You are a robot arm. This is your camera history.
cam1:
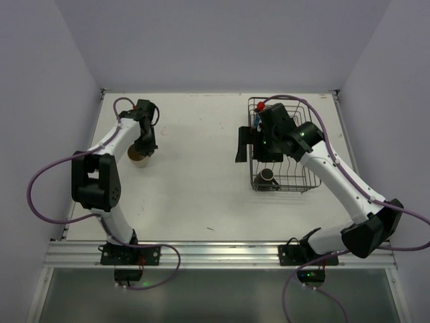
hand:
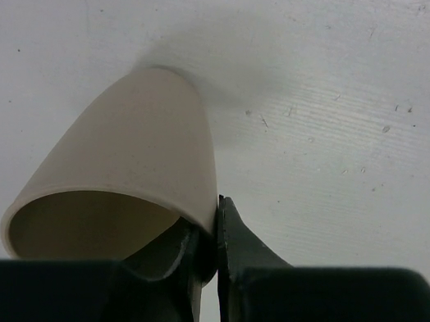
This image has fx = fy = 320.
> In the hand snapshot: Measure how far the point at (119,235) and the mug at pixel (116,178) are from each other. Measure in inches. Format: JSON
{"answer_in": 2.2}
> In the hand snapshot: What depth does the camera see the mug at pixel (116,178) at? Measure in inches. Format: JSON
{"answer_in": 3.7}
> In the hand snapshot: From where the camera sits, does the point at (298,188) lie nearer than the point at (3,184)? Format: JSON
{"answer": true}
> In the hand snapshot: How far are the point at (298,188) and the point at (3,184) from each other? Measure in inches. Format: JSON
{"answer_in": 8.8}
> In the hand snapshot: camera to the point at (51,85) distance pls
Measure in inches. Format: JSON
{"answer_in": 8.0}
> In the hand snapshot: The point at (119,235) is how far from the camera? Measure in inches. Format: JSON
{"answer_in": 5.6}
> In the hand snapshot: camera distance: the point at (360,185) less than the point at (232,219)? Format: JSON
{"answer": false}
